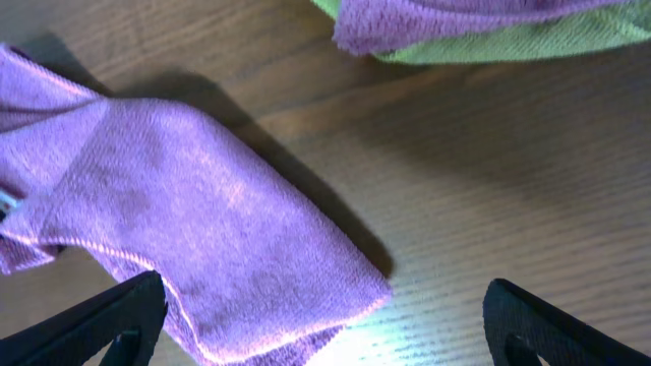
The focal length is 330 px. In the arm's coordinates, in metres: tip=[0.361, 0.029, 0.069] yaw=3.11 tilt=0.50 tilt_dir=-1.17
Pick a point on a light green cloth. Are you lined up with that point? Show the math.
Light green cloth: pixel (613, 25)
Where the gripper would land: (351, 259)
Offset right in the picture ~ 0.110 m
Offset up in the picture ~ 0.103 m
Picture right, in the arm's axes = (cos(yaw), sin(yaw)) = (cos(3.11), sin(3.11)) = (-1.000, 0.032)
Picture up, in the arm's axes = (-sin(yaw), cos(yaw)) = (-0.032, -1.000)
Move = offset right * picture right + offset up * picture up = 0.110 * (-1.000, 0.032) + 0.103 * (-0.032, -1.000) = (-0.113, -0.099) m
New position = tip + move = (0.361, 0.029) + (-0.113, -0.099) = (0.248, -0.070) m
Distance to move = sqrt((-0.113)**2 + (-0.099)**2) = 0.150 m
Lined up (within 0.02 m)? 0.150 >= 0.02, so no
